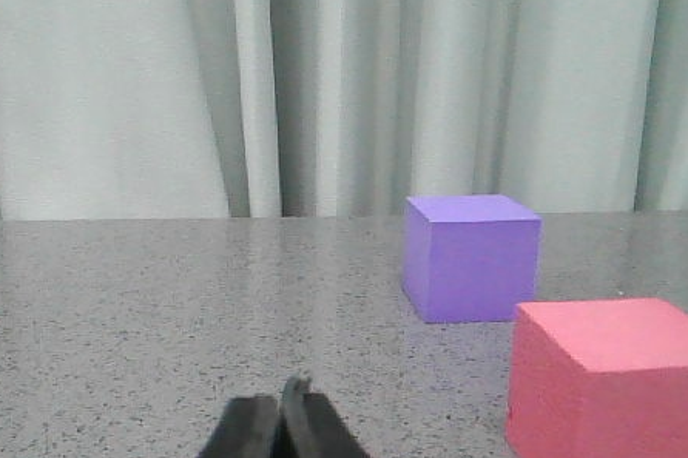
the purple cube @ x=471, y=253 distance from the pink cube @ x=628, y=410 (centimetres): 18
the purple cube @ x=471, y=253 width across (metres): 0.08
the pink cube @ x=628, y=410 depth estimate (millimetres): 242
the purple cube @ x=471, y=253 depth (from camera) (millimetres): 415
